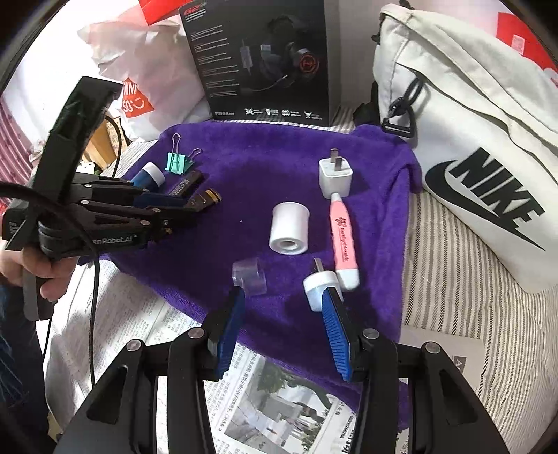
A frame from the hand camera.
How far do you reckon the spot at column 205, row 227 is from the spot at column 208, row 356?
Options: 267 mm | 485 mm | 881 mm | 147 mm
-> 147 mm
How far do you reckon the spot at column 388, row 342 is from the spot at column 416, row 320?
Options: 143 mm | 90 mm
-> 90 mm
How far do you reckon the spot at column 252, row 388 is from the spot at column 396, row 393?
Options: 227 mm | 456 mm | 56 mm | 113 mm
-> 113 mm
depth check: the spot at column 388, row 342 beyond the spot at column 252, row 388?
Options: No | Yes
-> No
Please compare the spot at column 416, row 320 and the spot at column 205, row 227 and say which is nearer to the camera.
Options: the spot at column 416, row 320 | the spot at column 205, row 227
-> the spot at column 416, row 320
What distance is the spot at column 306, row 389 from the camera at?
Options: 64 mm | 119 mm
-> 119 mm
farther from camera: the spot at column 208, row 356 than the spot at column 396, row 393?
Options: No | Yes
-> Yes
